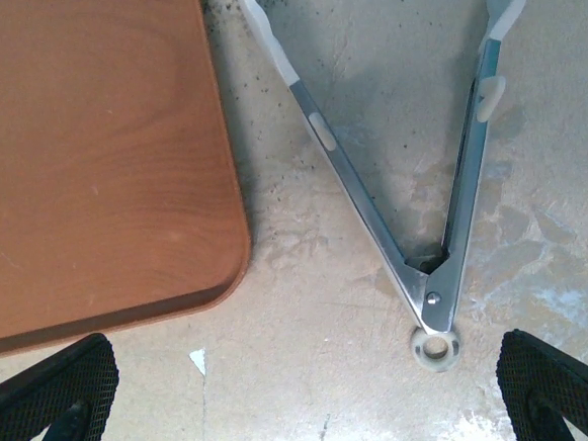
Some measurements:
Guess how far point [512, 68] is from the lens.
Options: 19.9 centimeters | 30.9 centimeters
19.9 centimeters

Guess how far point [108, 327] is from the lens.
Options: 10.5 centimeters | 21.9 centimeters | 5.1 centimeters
21.9 centimeters

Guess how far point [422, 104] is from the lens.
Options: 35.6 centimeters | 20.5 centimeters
20.5 centimeters

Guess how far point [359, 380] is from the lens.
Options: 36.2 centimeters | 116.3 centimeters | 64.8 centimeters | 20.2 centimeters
20.2 centimeters

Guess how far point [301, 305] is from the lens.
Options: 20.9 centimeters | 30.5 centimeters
20.9 centimeters

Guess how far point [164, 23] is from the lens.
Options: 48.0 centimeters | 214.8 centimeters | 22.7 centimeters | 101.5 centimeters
22.7 centimeters

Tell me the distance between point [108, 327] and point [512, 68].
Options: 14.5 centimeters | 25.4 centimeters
25.4 centimeters

